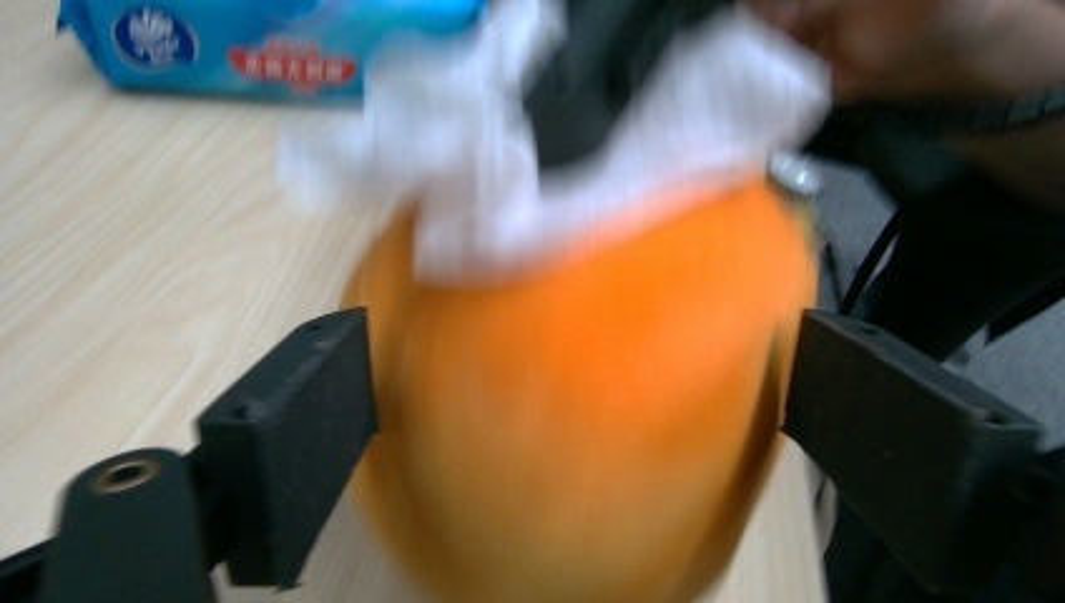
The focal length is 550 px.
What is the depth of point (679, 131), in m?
0.105
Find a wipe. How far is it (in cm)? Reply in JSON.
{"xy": [433, 152], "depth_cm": 9.4}
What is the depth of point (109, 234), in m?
0.218
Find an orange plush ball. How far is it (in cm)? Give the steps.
Pixel: (581, 383)
Opposite edges: (379, 406), (781, 389)
Span in pixels = √((781 − 379)² + (406 − 389)²) = 402 px
Physical span ≈ 7.0 cm
Distance = focal length × physical span ÷ span in pixels = 550 × 7.0 ÷ 402 = 9.6 cm
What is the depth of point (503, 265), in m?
0.095
